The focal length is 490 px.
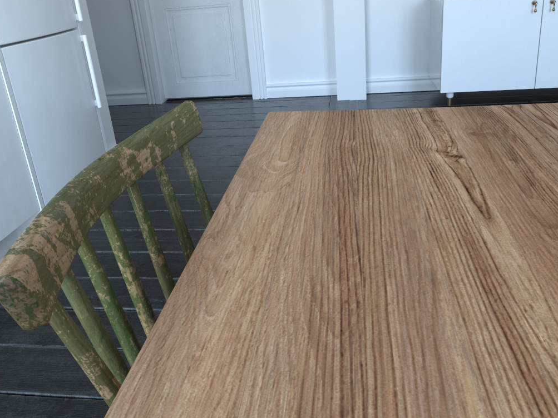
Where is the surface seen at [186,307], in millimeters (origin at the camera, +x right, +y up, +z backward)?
(-86, -90, -466)

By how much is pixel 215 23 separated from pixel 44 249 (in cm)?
378

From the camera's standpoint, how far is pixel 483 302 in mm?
446

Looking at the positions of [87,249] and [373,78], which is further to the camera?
[373,78]

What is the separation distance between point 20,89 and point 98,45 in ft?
7.68

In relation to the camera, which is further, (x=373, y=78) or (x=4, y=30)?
(x=373, y=78)

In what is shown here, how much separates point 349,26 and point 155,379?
137 inches

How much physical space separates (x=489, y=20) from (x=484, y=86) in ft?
1.42

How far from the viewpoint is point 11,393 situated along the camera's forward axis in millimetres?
1382

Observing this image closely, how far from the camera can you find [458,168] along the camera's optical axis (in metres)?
0.70

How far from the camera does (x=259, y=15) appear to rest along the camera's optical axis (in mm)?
3689

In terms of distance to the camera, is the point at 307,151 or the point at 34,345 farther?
the point at 34,345

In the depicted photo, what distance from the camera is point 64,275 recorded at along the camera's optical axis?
43cm

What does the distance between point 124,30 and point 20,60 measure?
2.22 metres

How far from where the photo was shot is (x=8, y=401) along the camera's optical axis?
4.45 ft

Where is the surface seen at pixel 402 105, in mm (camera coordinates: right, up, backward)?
(899, 752, -3502)

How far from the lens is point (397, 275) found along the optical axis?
0.49 m

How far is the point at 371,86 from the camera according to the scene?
3.83 m

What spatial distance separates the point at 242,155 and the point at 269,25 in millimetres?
1441

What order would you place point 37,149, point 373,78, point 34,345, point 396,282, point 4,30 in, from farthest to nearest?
point 373,78
point 37,149
point 4,30
point 34,345
point 396,282

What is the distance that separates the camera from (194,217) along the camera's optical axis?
219 cm

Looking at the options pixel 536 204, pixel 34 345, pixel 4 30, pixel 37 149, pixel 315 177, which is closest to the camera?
pixel 536 204

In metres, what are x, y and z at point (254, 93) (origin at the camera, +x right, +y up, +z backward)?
(-0.20, 0.95, -3.98)
